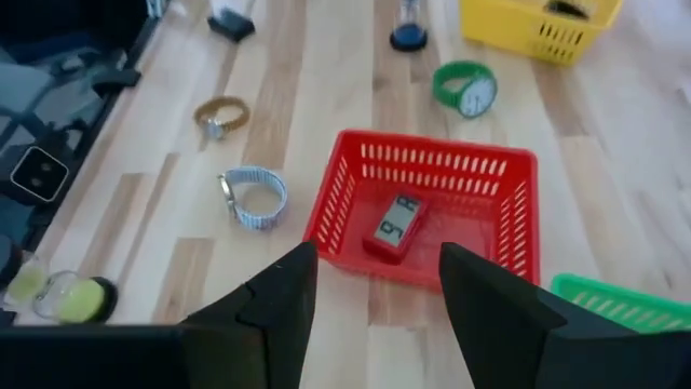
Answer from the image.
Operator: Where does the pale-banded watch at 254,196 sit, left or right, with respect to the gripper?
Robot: In this image, the pale-banded watch at 254,196 sits on the gripper's left.
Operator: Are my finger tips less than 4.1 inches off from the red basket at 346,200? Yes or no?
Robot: no
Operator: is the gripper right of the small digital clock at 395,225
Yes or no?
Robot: no
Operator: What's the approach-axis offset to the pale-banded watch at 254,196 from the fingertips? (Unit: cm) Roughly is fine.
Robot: Along where the gripper points, the separation between its tips and the pale-banded watch at 254,196 is 22 centimetres.
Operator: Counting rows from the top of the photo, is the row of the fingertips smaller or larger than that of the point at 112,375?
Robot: The row number is smaller for the fingertips.
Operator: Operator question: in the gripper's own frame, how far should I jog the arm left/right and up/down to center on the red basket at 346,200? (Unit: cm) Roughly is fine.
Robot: The sideways and vertical offset from the gripper's axis to the red basket at 346,200 is 1 centimetre left and 5 centimetres down.
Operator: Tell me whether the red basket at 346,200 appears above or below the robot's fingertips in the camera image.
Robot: The red basket at 346,200 appears above the robot's fingertips in the camera image.
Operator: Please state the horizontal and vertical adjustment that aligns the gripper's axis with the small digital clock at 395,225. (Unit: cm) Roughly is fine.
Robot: The in-plane displacement from the gripper axis to the small digital clock at 395,225 amounts to 3 centimetres right and 7 centimetres down.
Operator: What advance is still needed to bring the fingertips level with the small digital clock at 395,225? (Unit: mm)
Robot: The gripper's remaining advance to be level with the small digital clock at 395,225 is 166 millimetres.
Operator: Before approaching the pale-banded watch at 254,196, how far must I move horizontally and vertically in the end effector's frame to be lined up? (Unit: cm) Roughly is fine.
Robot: To center the pale-banded watch at 254,196 on the tool axis, the gripper moves 10 centimetres left and 6 centimetres down.
